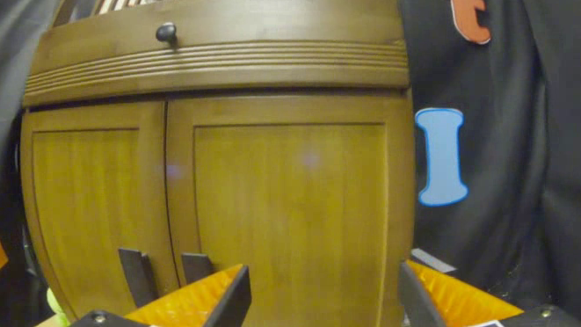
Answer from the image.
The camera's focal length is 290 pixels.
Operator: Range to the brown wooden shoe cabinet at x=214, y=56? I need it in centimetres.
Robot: Somewhere near 29.1 cm.
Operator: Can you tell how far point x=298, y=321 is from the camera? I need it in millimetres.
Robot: It's 313 mm away.
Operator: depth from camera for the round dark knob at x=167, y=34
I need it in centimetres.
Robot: I'd say 27.3 cm.
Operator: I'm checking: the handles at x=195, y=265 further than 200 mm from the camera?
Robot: Yes.
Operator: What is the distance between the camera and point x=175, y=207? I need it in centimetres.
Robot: Roughly 30.7 cm from the viewpoint.
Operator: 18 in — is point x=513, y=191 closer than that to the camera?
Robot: No.
